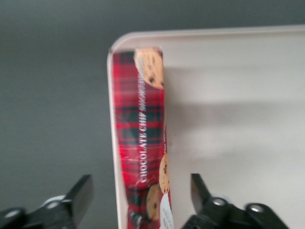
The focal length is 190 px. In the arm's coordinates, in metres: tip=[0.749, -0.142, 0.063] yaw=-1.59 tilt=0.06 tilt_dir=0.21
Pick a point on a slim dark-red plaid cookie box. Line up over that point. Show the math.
Slim dark-red plaid cookie box: pixel (142, 138)
Where the gripper would land: (140, 176)
Gap right in the picture ≈ 0.004 m
Gap up in the picture ≈ 0.039 m
Picture right, in the arm's axes = (cos(yaw), sin(yaw)) = (cos(-1.59), sin(-1.59)) = (-0.019, -1.000)
Picture up, in the arm's axes = (-sin(yaw), cos(yaw)) = (1.000, -0.019)
Move = gap right × picture right + gap up × picture up = 0.004 × (-0.019, -1.000) + 0.039 × (1.000, -0.019) = (0.039, -0.005) m
New position = tip + move = (0.749, -0.142) + (0.039, -0.005) = (0.788, -0.147) m
Length of the move = √(0.039² + (-0.005)²) = 0.039 m
Lined up before the move (within 0.02 m)? 0.039 ≥ 0.02, so no
